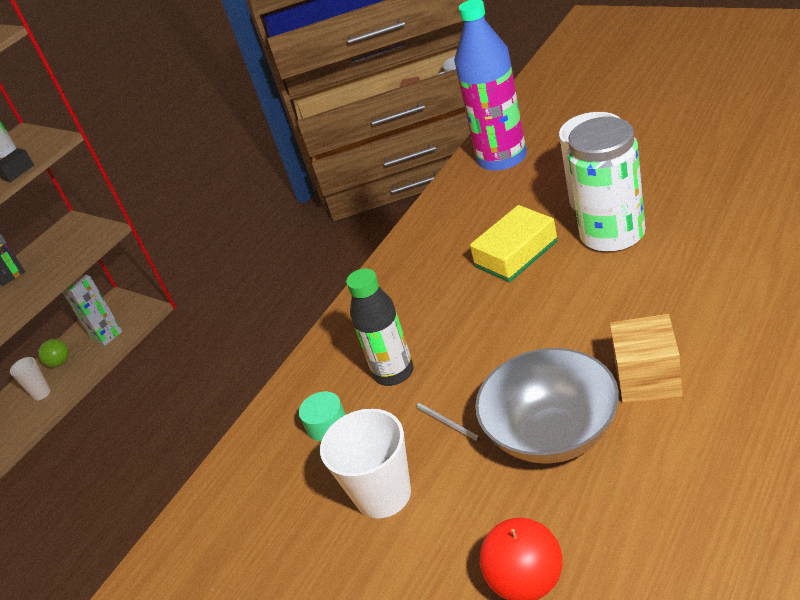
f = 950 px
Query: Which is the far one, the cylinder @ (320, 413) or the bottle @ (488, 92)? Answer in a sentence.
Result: From the camera's viewpoint, the farther of the cylinder @ (320, 413) and the bottle @ (488, 92) is the bottle.
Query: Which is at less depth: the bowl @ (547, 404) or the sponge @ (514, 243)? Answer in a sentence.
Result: Comparing the bowl @ (547, 404) with the sponge @ (514, 243), the nearer to the camera is the bowl.
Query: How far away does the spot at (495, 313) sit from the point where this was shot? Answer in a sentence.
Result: The spot at (495, 313) appears at a camera distance of 1061 millimetres.
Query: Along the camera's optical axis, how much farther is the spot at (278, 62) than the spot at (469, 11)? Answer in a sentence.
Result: Depth-wise, the spot at (278, 62) exceeds the spot at (469, 11) by 1186 millimetres.
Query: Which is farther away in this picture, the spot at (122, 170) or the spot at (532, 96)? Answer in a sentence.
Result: Between the spot at (122, 170) and the spot at (532, 96), the one lying at greater depth is the spot at (122, 170).
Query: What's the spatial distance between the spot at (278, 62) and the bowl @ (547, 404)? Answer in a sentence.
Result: The distance from the spot at (278, 62) to the bowl @ (547, 404) is 1616 millimetres.
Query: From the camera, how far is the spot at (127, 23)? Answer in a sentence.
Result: Looking through the camera, the spot at (127, 23) is about 4360 millimetres away.
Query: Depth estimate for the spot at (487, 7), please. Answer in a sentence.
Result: Along the camera's viewing axis, the spot at (487, 7) is 3578 millimetres out.
